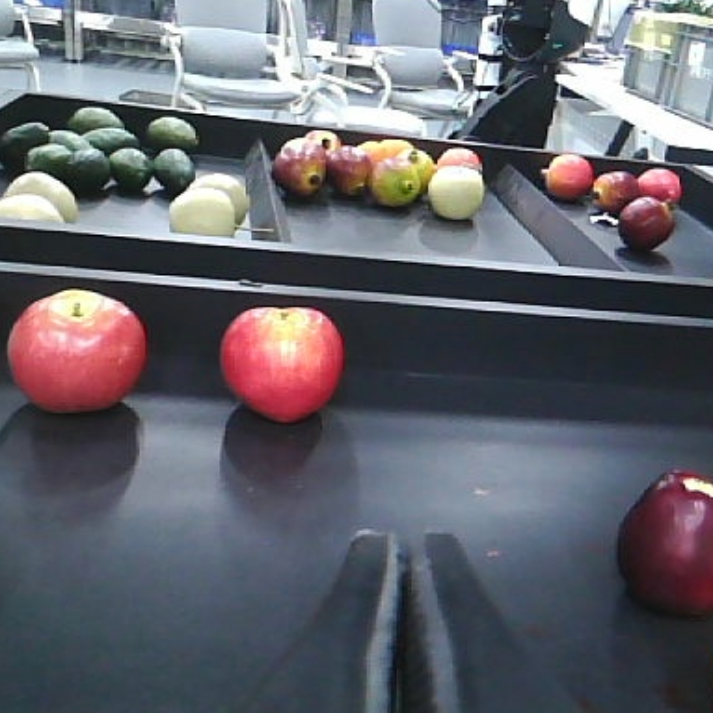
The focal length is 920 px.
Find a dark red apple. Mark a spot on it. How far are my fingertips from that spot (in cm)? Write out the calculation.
Where the fingertips would meet: pixel (406, 601), depth ~ 12.0 cm
Dark red apple: pixel (682, 535), depth ~ 54.9 cm
Forward = object depth - fingertip depth = 54.9 - 12.0 = 42.9 cm
Right of the fingertips ~ 16.4 cm
Down from the fingertips ~ 6.7 cm
Distance = sqrt(forward**2 + right**2 + down**2) = sqrt(42.9**2 + 16.4**2 + 6.7**2) = 46.4 cm
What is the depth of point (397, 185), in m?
1.38
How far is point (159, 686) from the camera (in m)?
0.47
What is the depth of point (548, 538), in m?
0.64
